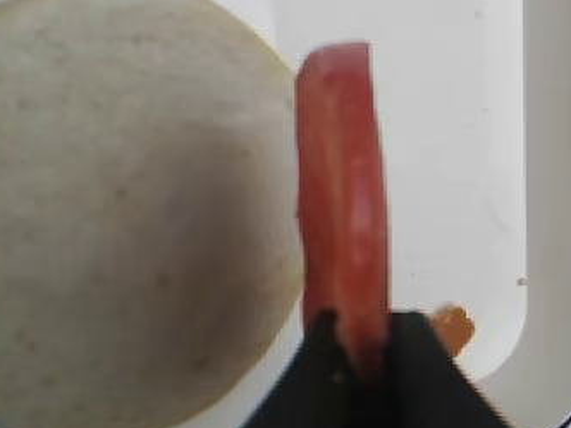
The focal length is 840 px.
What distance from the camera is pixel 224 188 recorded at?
18.0cm

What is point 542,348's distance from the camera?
247 millimetres

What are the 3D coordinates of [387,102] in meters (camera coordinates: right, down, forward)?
(0.026, -0.028, 0.209)

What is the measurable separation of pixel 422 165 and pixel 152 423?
0.09m

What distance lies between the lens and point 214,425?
0.21 m

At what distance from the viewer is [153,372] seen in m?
0.18

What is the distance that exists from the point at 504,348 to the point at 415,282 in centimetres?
4.4

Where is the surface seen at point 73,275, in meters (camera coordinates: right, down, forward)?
(-0.041, 0.012, 0.170)

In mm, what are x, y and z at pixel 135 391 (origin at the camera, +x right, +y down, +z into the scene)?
(-31, 37, 181)

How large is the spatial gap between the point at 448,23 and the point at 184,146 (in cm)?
8.1

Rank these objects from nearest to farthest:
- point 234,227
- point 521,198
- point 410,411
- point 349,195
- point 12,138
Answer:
point 410,411, point 349,195, point 12,138, point 234,227, point 521,198

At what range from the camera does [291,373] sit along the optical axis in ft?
0.32

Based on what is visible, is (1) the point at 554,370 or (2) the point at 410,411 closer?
(2) the point at 410,411

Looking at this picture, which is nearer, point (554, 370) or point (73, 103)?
point (73, 103)

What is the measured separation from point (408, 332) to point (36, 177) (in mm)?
85

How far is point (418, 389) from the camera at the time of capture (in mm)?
92

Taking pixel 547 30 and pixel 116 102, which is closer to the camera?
pixel 116 102

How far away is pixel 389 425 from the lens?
99 mm

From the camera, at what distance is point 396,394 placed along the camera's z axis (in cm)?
9.3

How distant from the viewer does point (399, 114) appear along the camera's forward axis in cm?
21.2

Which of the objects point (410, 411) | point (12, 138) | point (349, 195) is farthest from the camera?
point (12, 138)

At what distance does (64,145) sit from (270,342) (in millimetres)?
66
